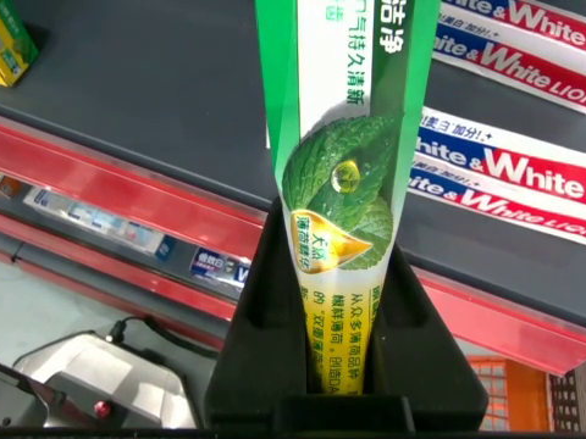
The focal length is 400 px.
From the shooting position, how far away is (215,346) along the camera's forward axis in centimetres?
102.5

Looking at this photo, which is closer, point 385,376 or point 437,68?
point 385,376

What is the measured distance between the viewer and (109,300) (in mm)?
1039

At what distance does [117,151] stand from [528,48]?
10.87 inches

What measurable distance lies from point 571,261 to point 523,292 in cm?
4.3

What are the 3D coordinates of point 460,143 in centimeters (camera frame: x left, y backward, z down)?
(-9.3, -22.1, -4.2)

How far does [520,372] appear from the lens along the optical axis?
383 mm

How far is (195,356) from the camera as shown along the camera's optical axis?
102.3 centimetres

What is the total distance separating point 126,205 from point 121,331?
2.491ft

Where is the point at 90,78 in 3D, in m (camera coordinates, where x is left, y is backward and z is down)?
(0.135, -0.267, -0.094)

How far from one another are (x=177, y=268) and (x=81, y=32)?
16.57 inches

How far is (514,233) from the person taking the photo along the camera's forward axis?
0.256m

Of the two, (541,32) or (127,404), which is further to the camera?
(127,404)

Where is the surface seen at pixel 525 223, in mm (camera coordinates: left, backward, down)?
(-147, -252, 3)

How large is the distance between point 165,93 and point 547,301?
0.911ft

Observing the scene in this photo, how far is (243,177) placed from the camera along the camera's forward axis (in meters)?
0.255

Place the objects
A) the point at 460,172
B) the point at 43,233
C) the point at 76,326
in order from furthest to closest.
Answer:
the point at 76,326
the point at 43,233
the point at 460,172

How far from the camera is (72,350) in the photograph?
847 millimetres

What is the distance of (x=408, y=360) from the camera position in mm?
74

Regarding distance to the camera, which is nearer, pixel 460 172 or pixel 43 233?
pixel 460 172

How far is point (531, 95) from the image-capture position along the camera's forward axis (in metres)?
0.293

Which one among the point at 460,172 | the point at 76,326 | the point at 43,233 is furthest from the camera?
the point at 76,326

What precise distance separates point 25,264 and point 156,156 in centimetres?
101.1
